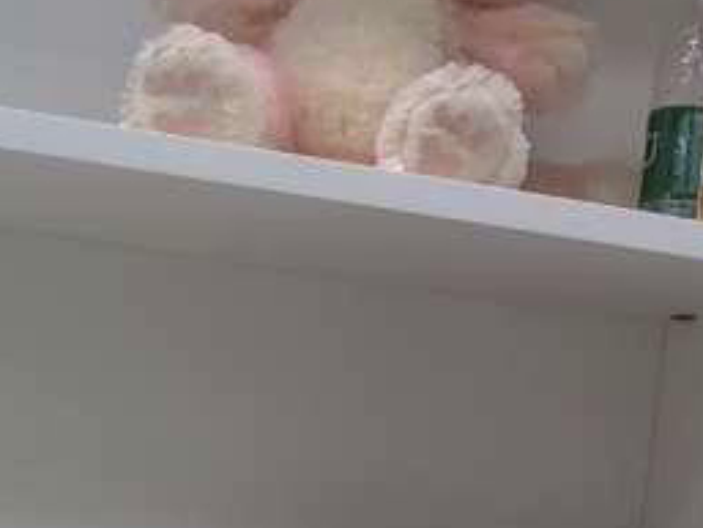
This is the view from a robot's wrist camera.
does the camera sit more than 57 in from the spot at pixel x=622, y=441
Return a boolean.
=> False
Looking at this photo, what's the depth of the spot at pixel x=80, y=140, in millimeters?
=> The estimated depth of the spot at pixel x=80, y=140 from the camera is 482 mm.
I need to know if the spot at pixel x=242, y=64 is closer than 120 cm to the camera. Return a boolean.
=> True
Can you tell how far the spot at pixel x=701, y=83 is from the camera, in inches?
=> The camera is separated from the spot at pixel x=701, y=83 by 23.2 in.
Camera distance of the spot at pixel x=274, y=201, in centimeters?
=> Along the camera's viewing axis, the spot at pixel x=274, y=201 is 50.0 cm out.
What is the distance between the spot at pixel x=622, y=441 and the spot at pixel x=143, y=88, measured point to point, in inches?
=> Taking depth into account, the spot at pixel x=622, y=441 and the spot at pixel x=143, y=88 are 15.1 in apart.
